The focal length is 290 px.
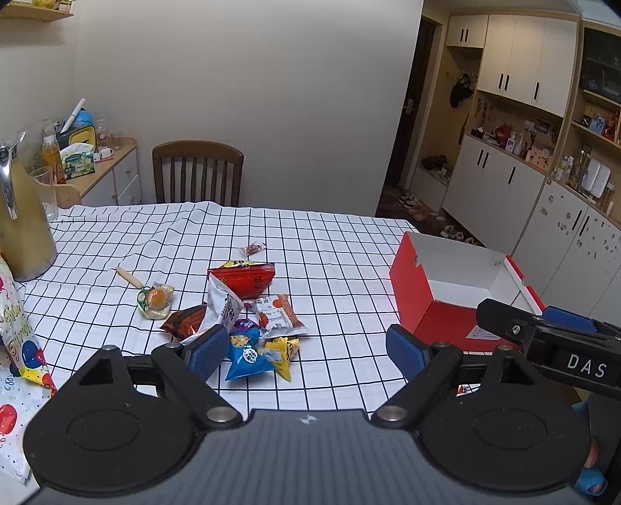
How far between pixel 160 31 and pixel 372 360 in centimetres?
138.9

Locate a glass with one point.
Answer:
[46, 190]

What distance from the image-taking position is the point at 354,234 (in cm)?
72.0

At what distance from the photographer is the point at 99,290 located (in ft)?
1.39

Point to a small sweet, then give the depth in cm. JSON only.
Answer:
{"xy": [254, 247], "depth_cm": 59.2}

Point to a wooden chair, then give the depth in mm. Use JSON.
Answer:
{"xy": [198, 171], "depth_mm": 1237}

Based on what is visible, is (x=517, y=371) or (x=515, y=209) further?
(x=515, y=209)

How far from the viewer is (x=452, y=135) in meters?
2.71

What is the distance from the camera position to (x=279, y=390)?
35.2 centimetres

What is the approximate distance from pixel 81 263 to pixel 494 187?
2524 millimetres

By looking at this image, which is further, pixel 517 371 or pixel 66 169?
pixel 66 169

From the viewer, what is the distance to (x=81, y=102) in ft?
2.67

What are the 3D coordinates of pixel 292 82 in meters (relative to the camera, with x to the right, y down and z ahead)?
(-0.067, -0.773, 1.109)

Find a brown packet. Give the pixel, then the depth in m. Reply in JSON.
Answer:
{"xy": [184, 320], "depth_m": 0.363}

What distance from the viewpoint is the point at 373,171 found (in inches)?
57.10

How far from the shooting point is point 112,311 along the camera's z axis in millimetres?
394

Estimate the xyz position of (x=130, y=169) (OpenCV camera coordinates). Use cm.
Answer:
(-77.6, -38.7, 106.0)

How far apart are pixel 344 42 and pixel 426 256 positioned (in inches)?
41.91

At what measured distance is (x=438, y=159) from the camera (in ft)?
9.26

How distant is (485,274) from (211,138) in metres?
1.18

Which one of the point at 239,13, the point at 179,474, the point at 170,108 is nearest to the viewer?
the point at 179,474

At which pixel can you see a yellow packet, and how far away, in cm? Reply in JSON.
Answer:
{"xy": [285, 349], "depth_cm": 35.7}

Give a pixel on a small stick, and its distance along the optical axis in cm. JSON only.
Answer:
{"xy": [129, 278], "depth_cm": 45.6}
